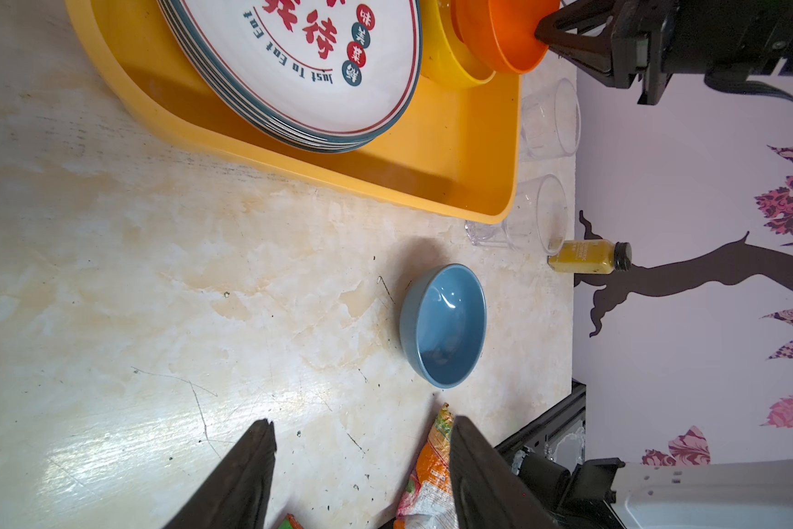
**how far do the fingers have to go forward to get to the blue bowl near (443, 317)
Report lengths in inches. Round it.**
9in

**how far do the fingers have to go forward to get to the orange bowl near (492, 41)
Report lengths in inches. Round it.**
9in

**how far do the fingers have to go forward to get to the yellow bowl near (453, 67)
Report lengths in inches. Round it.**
10in

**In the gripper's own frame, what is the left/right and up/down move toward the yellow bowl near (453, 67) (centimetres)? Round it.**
9cm right / 11cm up

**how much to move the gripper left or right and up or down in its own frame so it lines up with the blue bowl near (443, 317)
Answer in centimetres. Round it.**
10cm right / 12cm down

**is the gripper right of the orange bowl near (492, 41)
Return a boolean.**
False

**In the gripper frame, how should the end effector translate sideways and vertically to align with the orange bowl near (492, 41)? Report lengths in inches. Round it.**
4in right / 5in up

